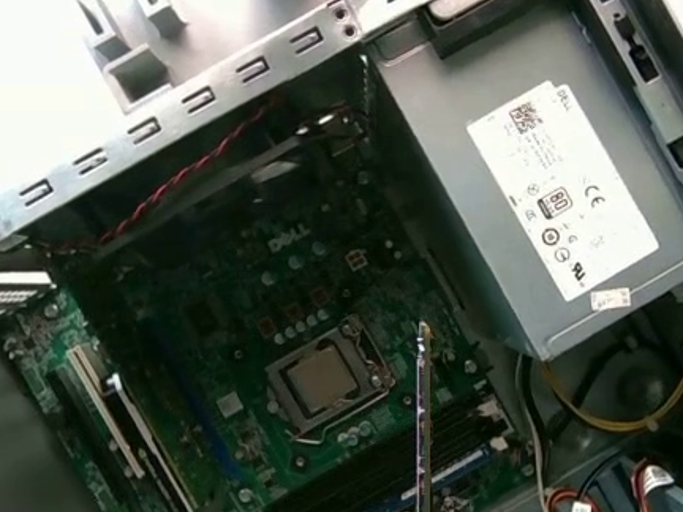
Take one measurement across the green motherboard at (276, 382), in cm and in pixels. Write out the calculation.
Real span ≈ 24.4 cm
Edge pixels: (84, 478), (446, 298)
Apparent span = √((446 − 84)² + (478 − 298)²) = 404 px
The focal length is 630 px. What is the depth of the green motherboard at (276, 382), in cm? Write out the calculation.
Distance from the camera = focal length × real span / apparent span = 630 × 24.4 / 404 = 38.0 cm
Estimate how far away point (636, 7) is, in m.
0.230
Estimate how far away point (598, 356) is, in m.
0.395
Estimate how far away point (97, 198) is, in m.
0.231
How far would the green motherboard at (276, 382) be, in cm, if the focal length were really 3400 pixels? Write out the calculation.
Distance from the camera = focal length × real span / apparent span = 3400 × 24.4 / 404 = 205.3 cm
